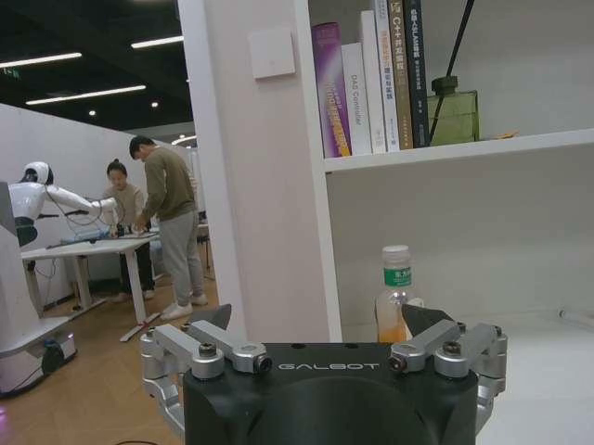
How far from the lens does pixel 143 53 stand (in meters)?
5.830

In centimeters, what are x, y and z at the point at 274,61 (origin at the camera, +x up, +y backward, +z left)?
(33.5, -73.6, 4.9)

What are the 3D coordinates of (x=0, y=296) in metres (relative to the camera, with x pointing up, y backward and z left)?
(-0.404, -2.119, 1.742)

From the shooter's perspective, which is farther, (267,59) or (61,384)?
(61,384)

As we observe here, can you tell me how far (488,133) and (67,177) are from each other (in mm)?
4801

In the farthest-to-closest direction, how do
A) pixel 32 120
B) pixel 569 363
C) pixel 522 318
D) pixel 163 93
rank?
pixel 163 93 > pixel 32 120 > pixel 522 318 > pixel 569 363

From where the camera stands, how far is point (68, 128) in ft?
14.657

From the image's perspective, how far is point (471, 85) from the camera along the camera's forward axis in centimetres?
70.7

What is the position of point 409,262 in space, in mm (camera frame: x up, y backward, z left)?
(-54, -549, -167)

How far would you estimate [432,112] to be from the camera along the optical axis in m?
0.607

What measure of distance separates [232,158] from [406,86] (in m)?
0.385

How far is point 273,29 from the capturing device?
0.729 m

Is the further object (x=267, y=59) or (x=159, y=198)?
(x=159, y=198)

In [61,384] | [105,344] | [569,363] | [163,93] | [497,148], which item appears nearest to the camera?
[497,148]

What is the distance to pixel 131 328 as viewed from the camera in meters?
3.028

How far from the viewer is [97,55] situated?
5494 mm

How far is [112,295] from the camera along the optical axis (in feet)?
13.384

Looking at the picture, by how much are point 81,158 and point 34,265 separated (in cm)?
196.2

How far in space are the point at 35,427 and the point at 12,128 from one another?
10.447ft

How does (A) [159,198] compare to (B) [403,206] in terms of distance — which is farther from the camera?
(A) [159,198]

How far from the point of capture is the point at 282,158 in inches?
29.99

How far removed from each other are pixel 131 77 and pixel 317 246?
6259mm

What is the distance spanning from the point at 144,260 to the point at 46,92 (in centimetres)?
372.7
